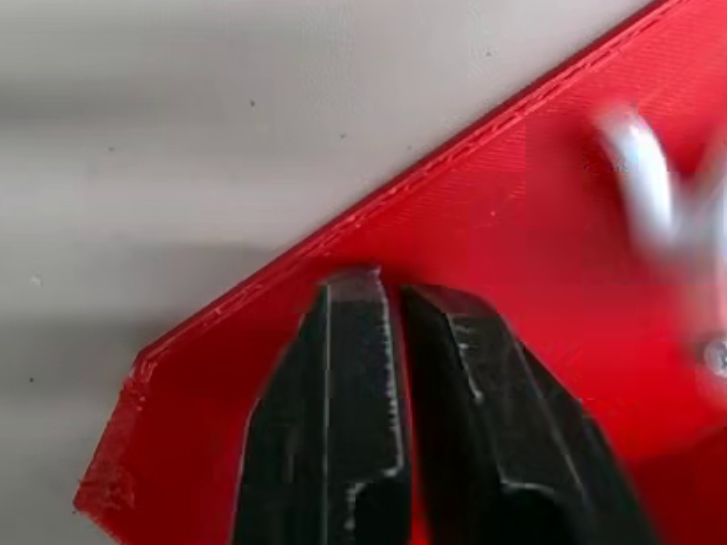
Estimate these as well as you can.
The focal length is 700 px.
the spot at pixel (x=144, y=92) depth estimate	3.7 inches
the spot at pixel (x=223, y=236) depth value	4.0 inches
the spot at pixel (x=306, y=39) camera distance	3.7 inches
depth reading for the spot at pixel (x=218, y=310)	4.2 inches
